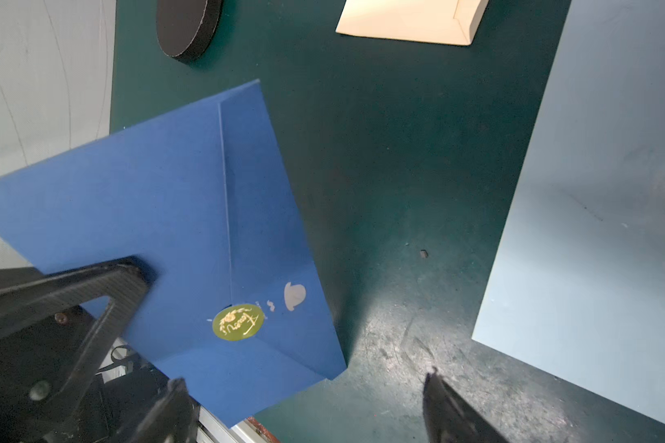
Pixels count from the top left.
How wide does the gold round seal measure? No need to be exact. 0.03 m or so.
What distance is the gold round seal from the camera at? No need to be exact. 0.18 m from the camera.
